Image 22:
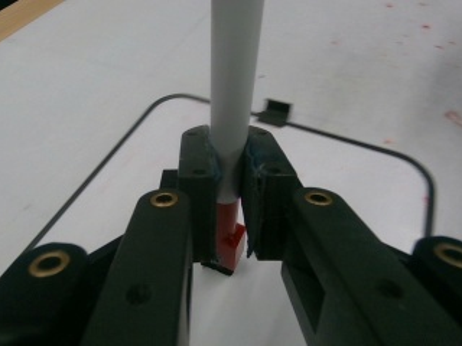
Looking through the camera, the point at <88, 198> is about 15 cm away.
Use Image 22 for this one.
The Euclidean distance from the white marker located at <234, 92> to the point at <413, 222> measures 11 cm.
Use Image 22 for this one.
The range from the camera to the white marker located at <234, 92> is 8 cm.
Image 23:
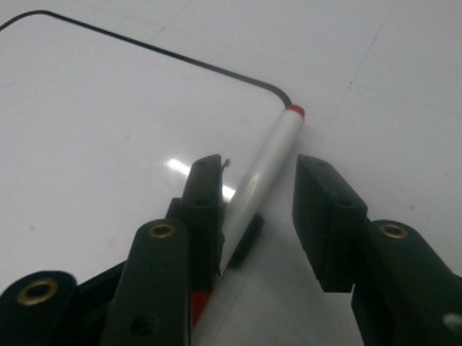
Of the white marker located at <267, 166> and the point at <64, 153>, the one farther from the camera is the point at <64, 153>.
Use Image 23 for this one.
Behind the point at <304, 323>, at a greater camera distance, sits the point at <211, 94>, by 5 cm.
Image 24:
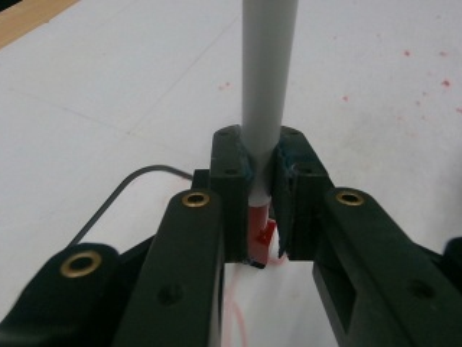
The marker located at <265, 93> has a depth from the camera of 8 cm.
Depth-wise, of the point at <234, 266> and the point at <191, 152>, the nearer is the point at <234, 266>.
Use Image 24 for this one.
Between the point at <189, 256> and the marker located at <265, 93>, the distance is 5 cm.
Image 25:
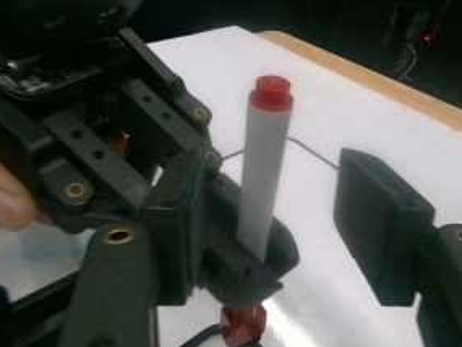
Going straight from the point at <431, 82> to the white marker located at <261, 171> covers 200 cm.
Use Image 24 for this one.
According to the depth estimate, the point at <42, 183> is 17 cm from the camera.
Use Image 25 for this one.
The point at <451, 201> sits 29 cm from the camera.
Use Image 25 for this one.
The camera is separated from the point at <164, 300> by 7 cm.
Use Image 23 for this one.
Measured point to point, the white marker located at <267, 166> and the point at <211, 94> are 5 cm apart.
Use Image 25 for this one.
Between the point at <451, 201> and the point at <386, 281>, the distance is 26 cm.
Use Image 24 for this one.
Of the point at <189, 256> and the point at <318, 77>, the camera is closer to the point at <189, 256>.
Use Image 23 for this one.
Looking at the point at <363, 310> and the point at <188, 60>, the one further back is the point at <188, 60>.
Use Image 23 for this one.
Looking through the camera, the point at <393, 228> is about 7 cm away.
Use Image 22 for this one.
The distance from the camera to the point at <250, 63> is 8 cm.
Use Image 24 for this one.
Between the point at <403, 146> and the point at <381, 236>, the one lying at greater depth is the point at <403, 146>.
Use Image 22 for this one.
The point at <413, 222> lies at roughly 14 cm from the camera.
